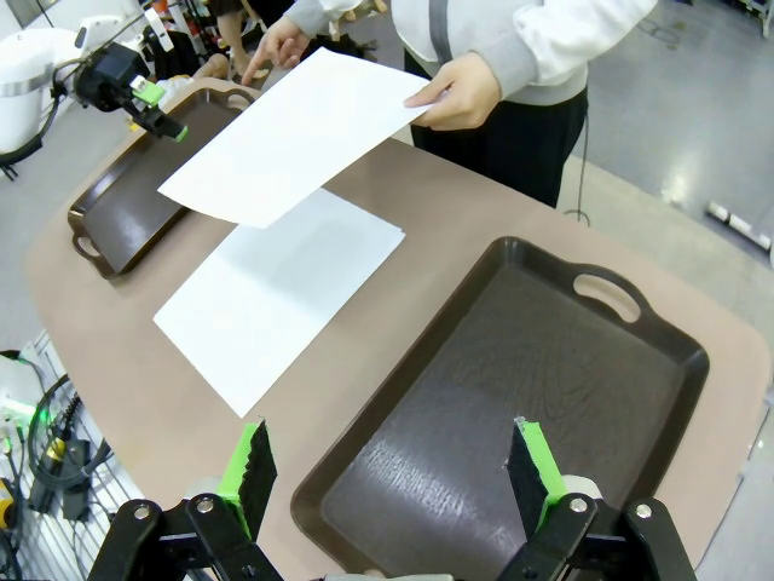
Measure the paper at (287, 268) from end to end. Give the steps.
Physical size ≈ 29.5 cm
Edges: (196, 369), (348, 202)
Size in the image = sqrt((348 - 196)^2 + (369 - 202)^2) = 226 px
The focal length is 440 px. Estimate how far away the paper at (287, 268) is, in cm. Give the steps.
Distance = focal length * physical size / size in the image = 440 * 29.5 / 226 = 57.4 cm
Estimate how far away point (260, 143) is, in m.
0.460
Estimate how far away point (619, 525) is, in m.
0.084
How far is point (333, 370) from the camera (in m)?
0.472
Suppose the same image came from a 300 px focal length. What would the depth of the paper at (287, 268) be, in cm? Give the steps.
Distance = focal length * physical size / size in the image = 300 * 29.5 / 226 = 39.2 cm
